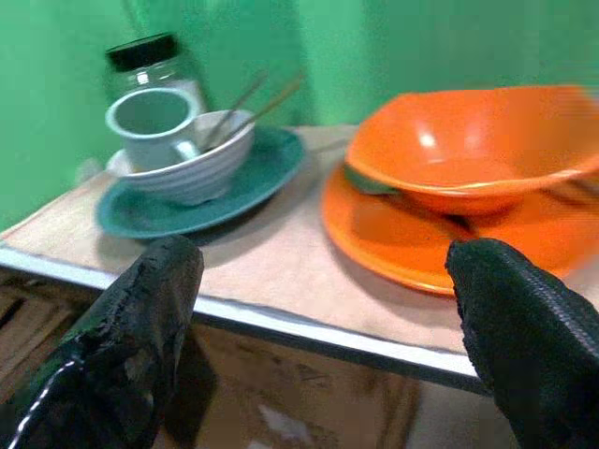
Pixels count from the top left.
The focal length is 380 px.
Q1. For the spot at pixel column 110, row 207 and the spot at pixel column 382, row 228, which is farther from the camera?
A1. The spot at pixel column 110, row 207

Q2. How far does the spot at pixel column 485, row 127 sit from the spot at pixel column 477, row 152?
A2. About 2.3 centimeters

Q3. What distance is there between the spot at pixel column 382, row 228 and the spot at pixel column 107, row 20?
A3. About 48.6 centimeters

Q4. Range to the spot at pixel column 477, row 152?
A4. About 33.9 centimeters

Q5. Distance from the spot at pixel column 110, row 207 to the spot at pixel column 415, row 320?
A5. About 31.3 centimeters

Q6. What's the depth of the spot at pixel column 539, row 379 in this frame?
A6. About 6.5 centimeters

Q7. How much distance separates the camera from the spot at pixel column 485, row 127?
A7. About 33.8 centimeters

Q8. What's the range from the camera to the spot at pixel column 107, row 20?
A8. About 51.7 centimeters

